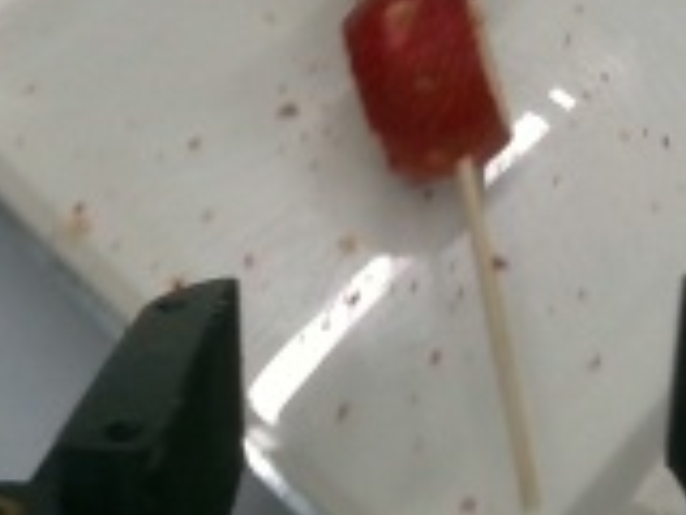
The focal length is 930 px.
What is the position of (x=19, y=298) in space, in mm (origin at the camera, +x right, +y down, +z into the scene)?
(-50, 6, 145)

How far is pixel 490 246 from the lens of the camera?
0.154 m

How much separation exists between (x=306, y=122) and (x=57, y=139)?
0.135 feet

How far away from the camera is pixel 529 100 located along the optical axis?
0.166m

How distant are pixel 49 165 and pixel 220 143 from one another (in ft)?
0.091

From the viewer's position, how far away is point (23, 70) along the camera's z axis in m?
0.159

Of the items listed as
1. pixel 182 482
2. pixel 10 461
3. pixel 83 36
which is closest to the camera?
pixel 182 482

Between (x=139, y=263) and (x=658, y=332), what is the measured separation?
3.30 inches

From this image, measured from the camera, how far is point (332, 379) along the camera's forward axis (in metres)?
0.141

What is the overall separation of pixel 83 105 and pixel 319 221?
44 millimetres

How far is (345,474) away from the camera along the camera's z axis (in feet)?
0.445

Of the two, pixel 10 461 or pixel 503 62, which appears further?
pixel 503 62

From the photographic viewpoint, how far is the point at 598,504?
0.448 feet

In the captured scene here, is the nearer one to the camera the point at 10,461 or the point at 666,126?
the point at 10,461

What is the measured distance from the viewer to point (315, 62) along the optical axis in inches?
6.48

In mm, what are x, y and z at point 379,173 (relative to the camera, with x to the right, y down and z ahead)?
(6, -14, 157)

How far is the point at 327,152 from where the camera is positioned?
15.8 cm

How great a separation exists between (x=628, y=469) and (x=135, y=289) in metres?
0.080

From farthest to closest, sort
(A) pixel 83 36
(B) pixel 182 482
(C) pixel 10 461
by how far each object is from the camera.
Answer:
1. (A) pixel 83 36
2. (C) pixel 10 461
3. (B) pixel 182 482

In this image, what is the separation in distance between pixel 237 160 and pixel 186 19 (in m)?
0.030

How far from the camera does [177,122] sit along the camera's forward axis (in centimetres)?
15.7

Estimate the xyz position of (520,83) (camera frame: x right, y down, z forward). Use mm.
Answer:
(32, -31, 167)
